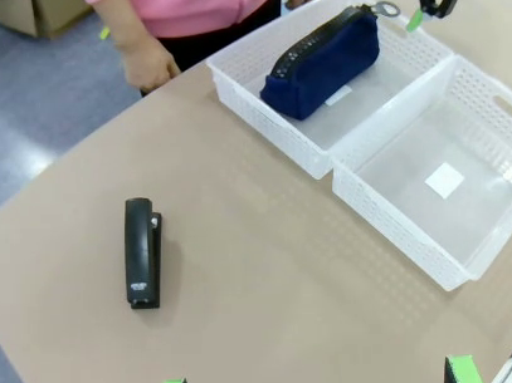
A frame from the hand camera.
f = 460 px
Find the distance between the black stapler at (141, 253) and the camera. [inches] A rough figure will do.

The estimated depth of the black stapler at (141, 253) from the camera is 19 in.

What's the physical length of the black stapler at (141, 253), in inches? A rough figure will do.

The span of the black stapler at (141, 253) along its longest direction is 5 in.

